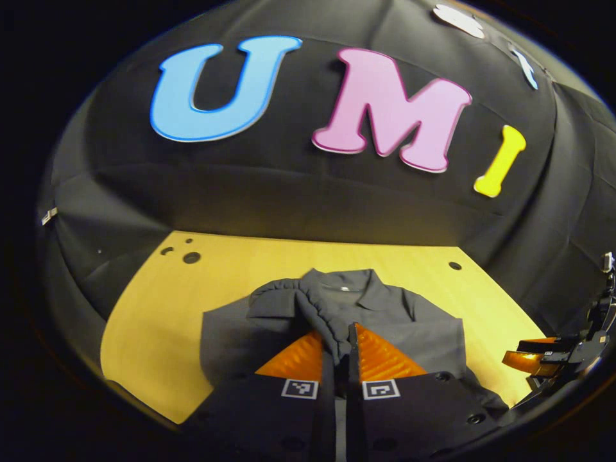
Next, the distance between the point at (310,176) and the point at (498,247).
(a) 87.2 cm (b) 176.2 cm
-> a
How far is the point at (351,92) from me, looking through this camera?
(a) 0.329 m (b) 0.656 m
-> a
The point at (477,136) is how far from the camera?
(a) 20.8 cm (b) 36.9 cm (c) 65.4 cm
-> b
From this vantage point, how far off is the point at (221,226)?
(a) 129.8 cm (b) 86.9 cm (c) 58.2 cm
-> c
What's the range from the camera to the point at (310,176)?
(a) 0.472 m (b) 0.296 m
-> a
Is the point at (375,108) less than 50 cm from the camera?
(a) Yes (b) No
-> a
